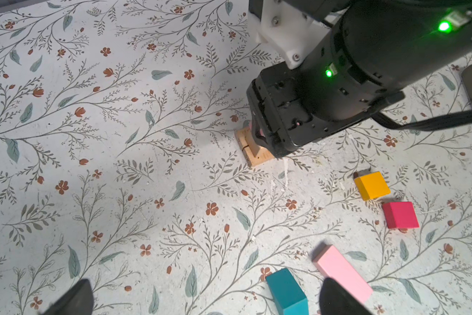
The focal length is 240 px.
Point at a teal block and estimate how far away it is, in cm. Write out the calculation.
Pixel: (290, 300)
Opposite edges: (275, 305), (304, 294)
Apparent size = √((304 − 275)² + (305 − 294)²) = 31 px
Actual size ≈ 3.3 cm
Distance = focal length × actual size / apparent size = 240 × 3.3 / 31 = 25.5 cm
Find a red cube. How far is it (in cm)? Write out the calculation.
Pixel: (401, 217)
Opposite edges: (385, 216), (415, 214)
Apparent size = √((415 − 385)² + (216 − 214)²) = 30 px
Actual size ≈ 3.6 cm
Distance = focal length × actual size / apparent size = 240 × 3.6 / 30 = 28.8 cm
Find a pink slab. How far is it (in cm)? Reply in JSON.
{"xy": [331, 262], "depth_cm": 28.3}
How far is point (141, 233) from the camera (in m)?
0.30
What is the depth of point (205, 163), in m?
0.34
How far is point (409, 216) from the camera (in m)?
0.30
